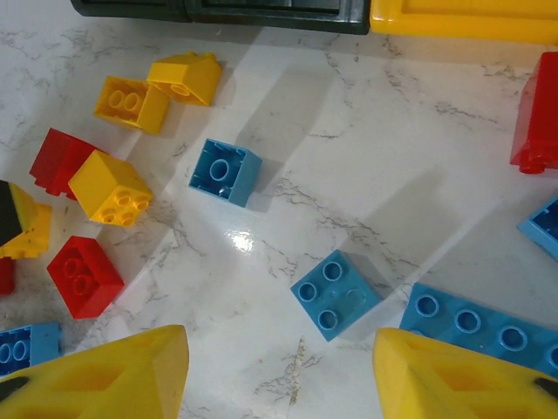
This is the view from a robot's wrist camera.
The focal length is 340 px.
(1) Viewing this photo upside down, on which side of the single-stud blue brick seen at (227, 169) does the yellow brick seen at (109, 189) appear: right or left?
Solution: right
(2) Which way should the wrist shift in the image, left or right, to go from hovering above the single-stud blue brick seen at (227, 169) to hovering above the yellow brick seen at (109, 189)?
Solution: left
